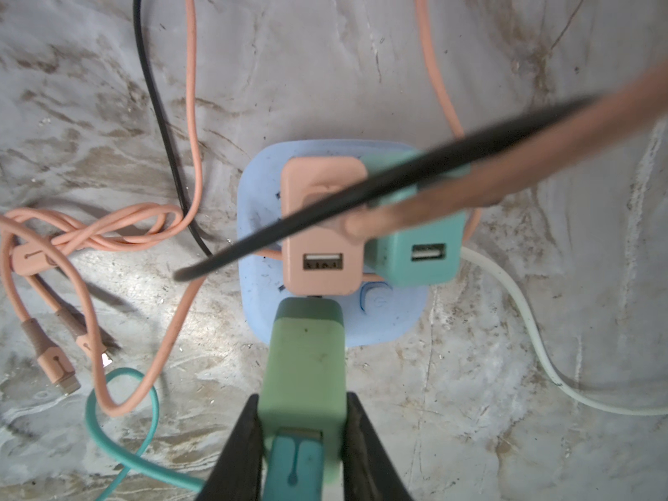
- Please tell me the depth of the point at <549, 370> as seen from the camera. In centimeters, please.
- Somewhere near 22.5cm.
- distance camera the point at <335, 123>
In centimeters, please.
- Depth: 15.0cm.
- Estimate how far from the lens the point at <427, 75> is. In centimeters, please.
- 15.5cm or so.
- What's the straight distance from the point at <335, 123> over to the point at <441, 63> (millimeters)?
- I'd say 63mm.
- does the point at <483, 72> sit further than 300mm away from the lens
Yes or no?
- no
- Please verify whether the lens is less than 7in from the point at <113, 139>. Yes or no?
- yes
